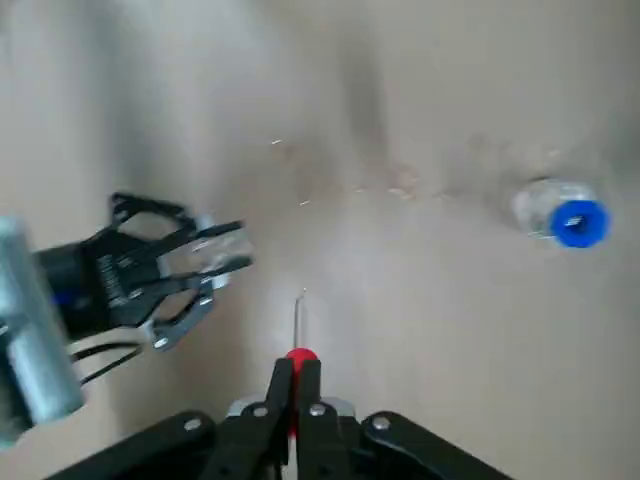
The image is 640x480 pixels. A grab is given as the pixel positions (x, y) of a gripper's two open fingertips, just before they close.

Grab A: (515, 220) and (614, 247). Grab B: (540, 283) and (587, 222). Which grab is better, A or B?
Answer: A

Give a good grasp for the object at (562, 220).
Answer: [[539, 246], [587, 182]]

